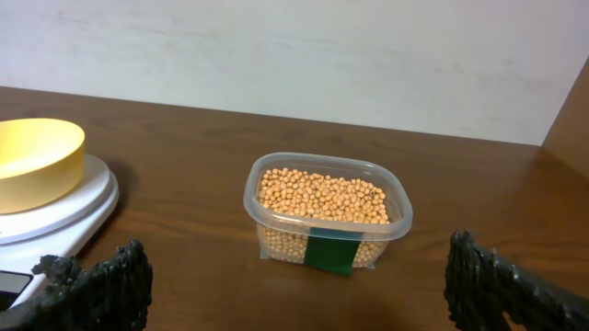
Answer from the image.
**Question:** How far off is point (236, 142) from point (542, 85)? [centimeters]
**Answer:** 60.4 cm

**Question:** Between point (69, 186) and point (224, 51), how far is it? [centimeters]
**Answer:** 36.4 cm

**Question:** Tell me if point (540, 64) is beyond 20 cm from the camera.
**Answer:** Yes

